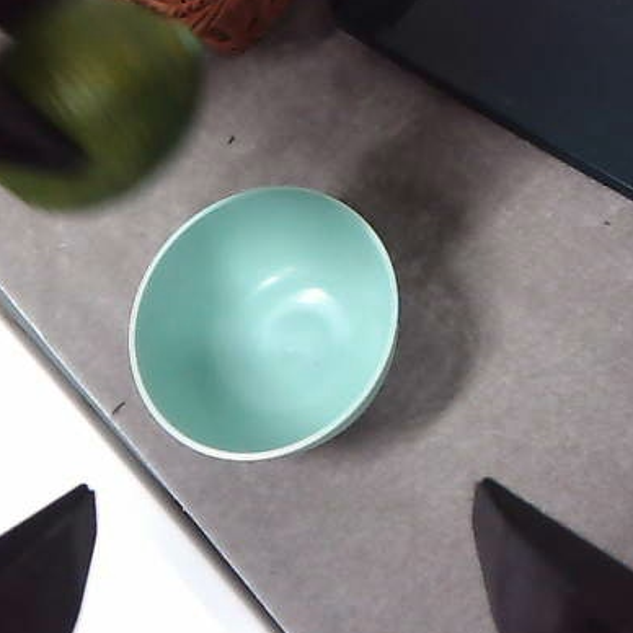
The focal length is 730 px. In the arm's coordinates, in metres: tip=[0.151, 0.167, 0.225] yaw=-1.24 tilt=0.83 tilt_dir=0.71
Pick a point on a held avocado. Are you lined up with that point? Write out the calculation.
Held avocado: at (95, 98)
Going straight down, the gripper lands at: (464, 578)
Gap right in the image ≈ -0.041 m
Gap up in the image ≈ 0.086 m
Image right, in the arm's axes = (cos(yaw), sin(yaw)) = (cos(-1.24), sin(-1.24)) = (0.325, -0.946)
Image up, in the arm's axes = (-sin(yaw), cos(yaw)) = (0.946, 0.325)
Move = gap right × image right + gap up × image up = -0.041 × (0.325, -0.946) + 0.086 × (0.946, 0.325) = (0.068, 0.067) m
Target = tip + move = (0.151, 0.167) + (0.068, 0.067) = (0.219, 0.234) m
Length of the move = √(0.068² + 0.067²) = 0.095 m
Lined up (within 0.02 m)? 0.095 ≥ 0.02, so no
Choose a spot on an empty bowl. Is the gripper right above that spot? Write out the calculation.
Empty bowl: at (265, 322)
Going straight down, the gripper lands at: (464, 578)
Gap right in the image ≈ -0.085 m
Gap up in the image ≈ 0.118 m
Image right, in the arm's axes = (cos(yaw), sin(yaw)) = (cos(-1.24), sin(-1.24)) = (0.325, -0.946)
Image up, in the arm's axes = (-sin(yaw), cos(yaw)) = (0.946, 0.325)
Move = gap right × image right + gap up × image up = -0.085 × (0.325, -0.946) + 0.118 × (0.946, 0.325) = (0.084, 0.119) m
Target = tip + move = (0.151, 0.167) + (0.084, 0.119) = (0.235, 0.286) m
Length of the move = √(0.084² + 0.119²) = 0.146 m
Lined up (within 0.02 m)? 0.146 ≥ 0.02, so no
